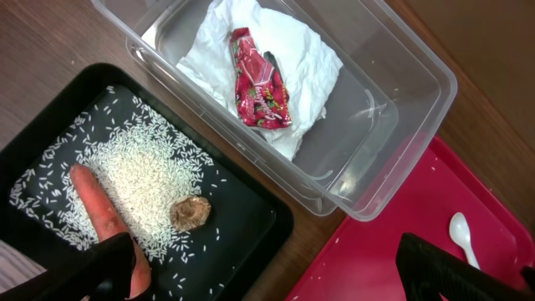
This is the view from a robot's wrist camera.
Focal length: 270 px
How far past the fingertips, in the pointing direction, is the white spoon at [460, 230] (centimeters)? About 22.8 centimeters.
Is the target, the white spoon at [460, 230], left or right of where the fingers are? I'd say right.
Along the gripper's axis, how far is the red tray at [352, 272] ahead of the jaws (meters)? 0.180 meters or so.
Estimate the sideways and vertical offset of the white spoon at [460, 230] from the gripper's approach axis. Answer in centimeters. The gripper should go 27.8 centimeters right and 20.1 centimeters down.
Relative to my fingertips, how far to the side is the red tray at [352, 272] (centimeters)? Best guess: 11.2 centimeters right.
